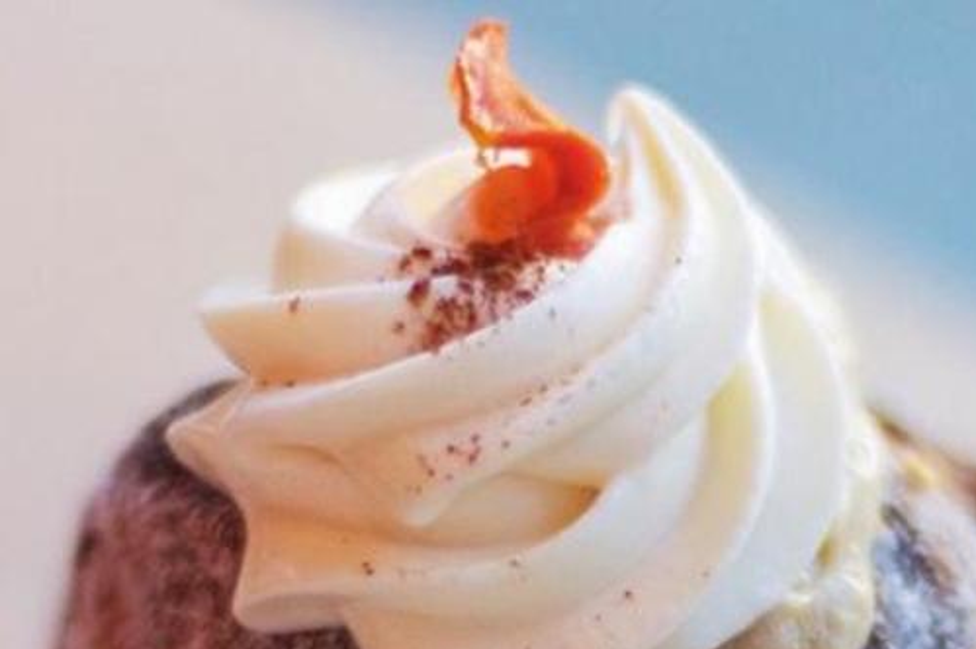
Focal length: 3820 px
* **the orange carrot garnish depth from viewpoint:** 295mm
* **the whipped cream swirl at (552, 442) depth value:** 285mm
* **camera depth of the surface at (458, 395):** 285mm
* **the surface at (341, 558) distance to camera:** 289mm
